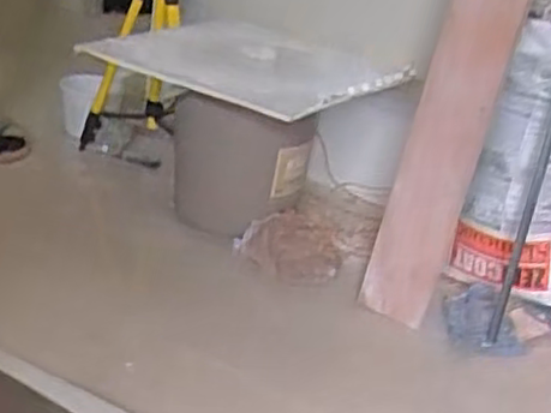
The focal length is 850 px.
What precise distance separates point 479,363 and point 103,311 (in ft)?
1.969

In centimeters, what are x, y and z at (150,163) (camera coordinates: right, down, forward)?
(-25.9, -8.8, 178.6)

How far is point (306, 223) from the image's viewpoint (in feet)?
5.104

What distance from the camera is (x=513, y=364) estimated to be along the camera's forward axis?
4.267 ft

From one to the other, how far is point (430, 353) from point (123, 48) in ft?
2.324

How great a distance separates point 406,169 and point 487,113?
153 millimetres

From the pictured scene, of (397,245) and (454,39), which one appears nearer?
(454,39)

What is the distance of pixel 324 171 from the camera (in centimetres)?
182.5

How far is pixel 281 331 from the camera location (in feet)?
4.465

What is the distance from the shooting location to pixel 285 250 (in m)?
1.474

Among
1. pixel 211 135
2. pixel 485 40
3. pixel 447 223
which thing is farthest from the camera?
pixel 211 135

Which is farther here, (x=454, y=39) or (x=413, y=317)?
(x=413, y=317)

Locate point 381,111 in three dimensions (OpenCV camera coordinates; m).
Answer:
(0.238, -0.215, 1.904)

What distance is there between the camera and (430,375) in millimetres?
1287

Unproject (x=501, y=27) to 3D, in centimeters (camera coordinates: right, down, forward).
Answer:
(32.1, -25.6, 119.8)

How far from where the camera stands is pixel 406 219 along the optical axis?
4.404ft

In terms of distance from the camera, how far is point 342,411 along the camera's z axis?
47.55 inches

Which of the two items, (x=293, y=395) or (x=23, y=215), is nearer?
(x=293, y=395)

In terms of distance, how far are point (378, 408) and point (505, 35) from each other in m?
0.570

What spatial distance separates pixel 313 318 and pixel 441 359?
0.216 metres

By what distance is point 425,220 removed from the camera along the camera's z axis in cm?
132.7

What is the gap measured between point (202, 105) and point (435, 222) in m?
0.450

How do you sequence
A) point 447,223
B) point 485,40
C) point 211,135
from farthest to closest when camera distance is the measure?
point 211,135, point 447,223, point 485,40
